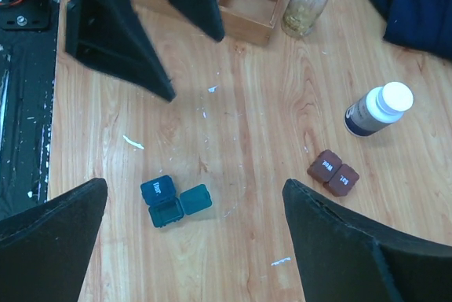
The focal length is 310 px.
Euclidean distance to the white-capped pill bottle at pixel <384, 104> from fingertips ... 0.32 m.
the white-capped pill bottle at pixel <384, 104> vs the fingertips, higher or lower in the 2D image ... Higher.
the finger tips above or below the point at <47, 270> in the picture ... Above.
